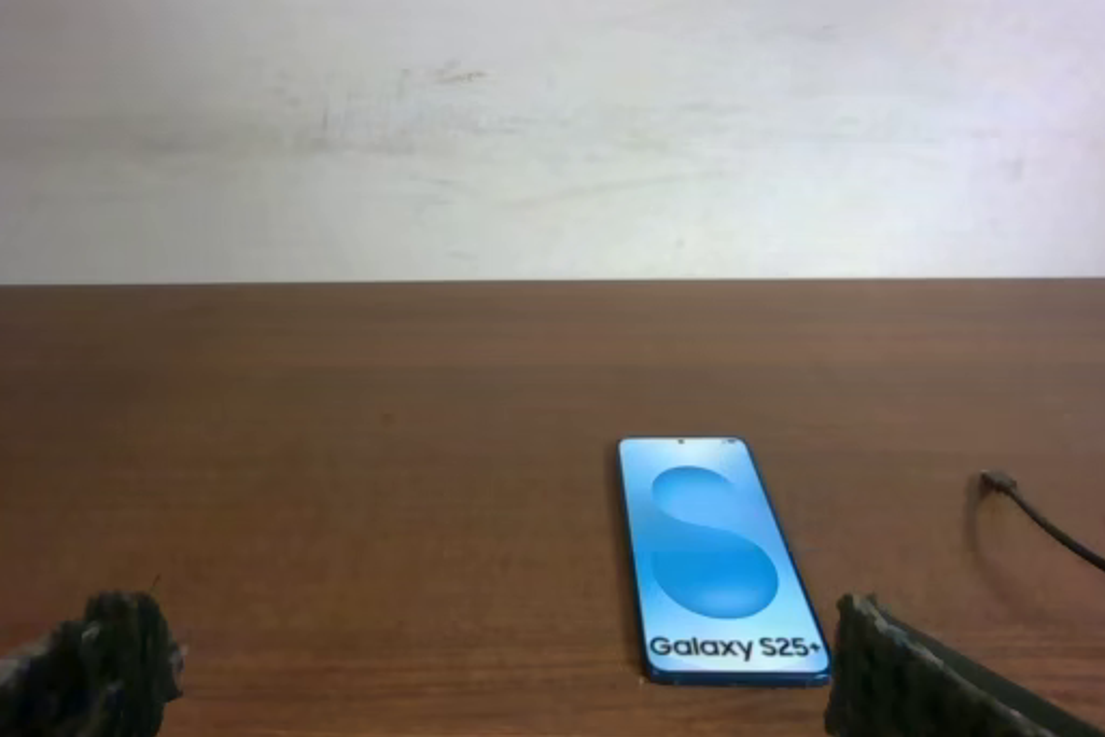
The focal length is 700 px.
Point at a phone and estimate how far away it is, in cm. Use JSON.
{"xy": [724, 613], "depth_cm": 30.0}
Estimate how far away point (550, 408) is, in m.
0.451
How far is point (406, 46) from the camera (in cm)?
52.7
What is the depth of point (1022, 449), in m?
0.405
